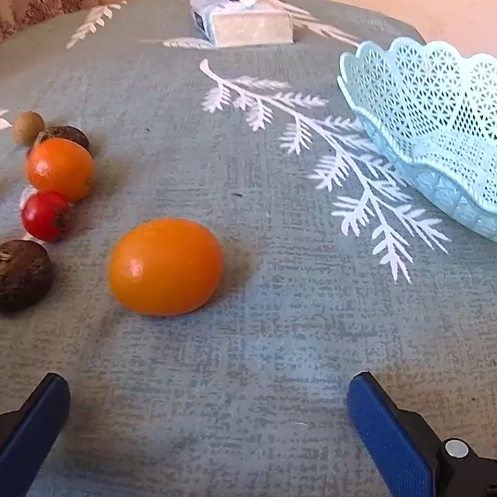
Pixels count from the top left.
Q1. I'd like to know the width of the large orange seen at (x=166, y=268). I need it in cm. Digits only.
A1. 4.2

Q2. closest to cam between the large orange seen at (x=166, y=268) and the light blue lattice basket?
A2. large orange

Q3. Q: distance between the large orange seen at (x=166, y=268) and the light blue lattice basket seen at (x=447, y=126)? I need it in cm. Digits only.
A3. 24.3

